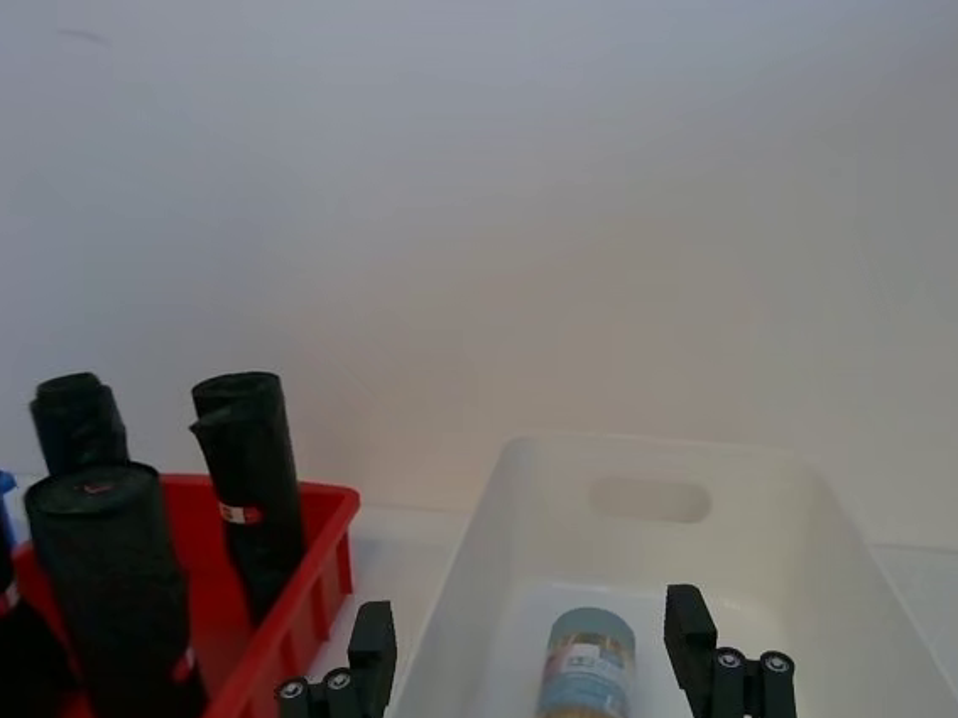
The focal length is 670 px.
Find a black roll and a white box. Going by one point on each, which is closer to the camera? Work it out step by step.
Black roll: at (240, 429), depth ≈ 35.6 cm
White box: at (587, 519), depth ≈ 44.4 cm
Depths: 35.6 < 44.4
Answer: black roll
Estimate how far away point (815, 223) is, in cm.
43.6
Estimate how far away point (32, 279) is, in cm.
52.2
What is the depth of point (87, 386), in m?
0.37
